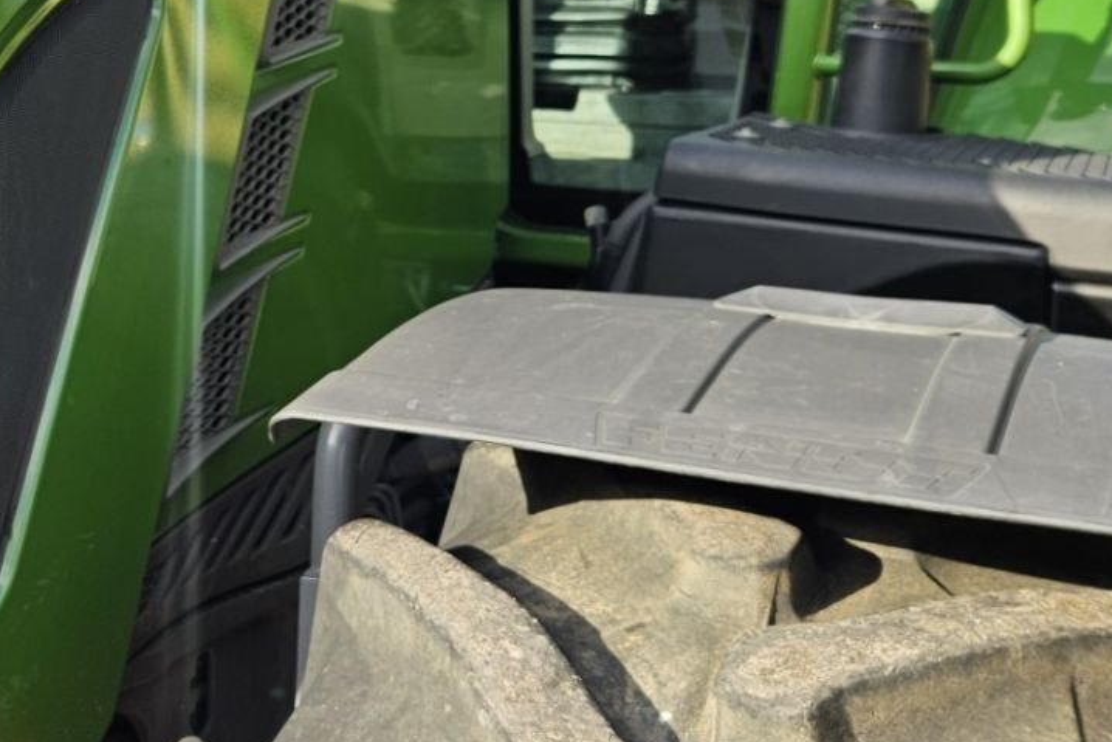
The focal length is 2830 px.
> How far off is the grille vent slat at (x=262, y=171) from whoever took this picture?
2.45 m
> What's the distance from my viewpoint to pixel (x=316, y=316)?
2.54 m
> Assess if pixel (x=138, y=164) is at a larger distance from the camera than pixel (x=834, y=707).
Yep
> In this picture, how far from the camera is pixel (x=442, y=36)?
2.66 m
> Say how far pixel (x=834, y=707) is from the grille vent slat at (x=262, y=171).
0.76 m
